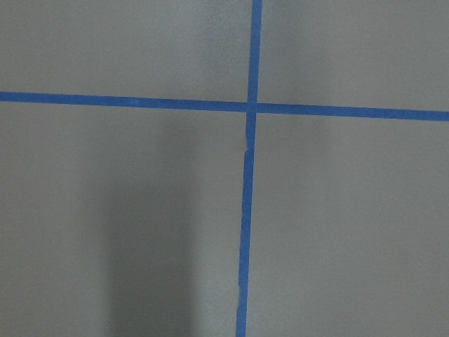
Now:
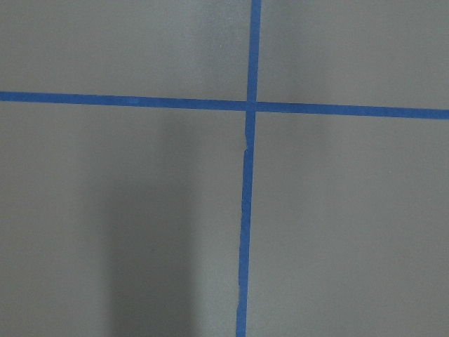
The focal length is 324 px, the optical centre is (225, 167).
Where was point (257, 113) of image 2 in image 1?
[257, 114]
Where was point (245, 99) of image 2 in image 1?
[245, 100]
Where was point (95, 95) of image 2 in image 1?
[95, 96]
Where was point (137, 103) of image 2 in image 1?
[138, 104]
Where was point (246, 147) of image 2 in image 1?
[247, 148]
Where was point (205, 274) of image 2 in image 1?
[205, 274]
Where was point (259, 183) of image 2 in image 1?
[260, 184]
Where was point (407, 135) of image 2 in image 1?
[407, 137]
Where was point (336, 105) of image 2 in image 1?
[336, 107]
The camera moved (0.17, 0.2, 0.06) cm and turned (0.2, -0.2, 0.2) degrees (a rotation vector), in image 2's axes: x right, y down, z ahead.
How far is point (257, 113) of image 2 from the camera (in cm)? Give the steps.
Match in image 1: (257, 114)
Lens distortion: small
Without the rotation = (257, 114) rotated by (-0.2, 0.2, -0.2) degrees = (258, 115)
Parallax in y = 115 − 113 = 2 px, too small to triangulate
Depth by eye ≈ 33.3 cm
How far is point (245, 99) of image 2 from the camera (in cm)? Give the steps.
Match in image 1: (245, 100)
Lens distortion: small
Without the rotation = (245, 100) rotated by (-0.2, 0.2, -0.2) degrees = (246, 101)
Parallax in y = 101 − 99 = 2 px, too small to triangulate
Depth by eye ≈ 33.3 cm
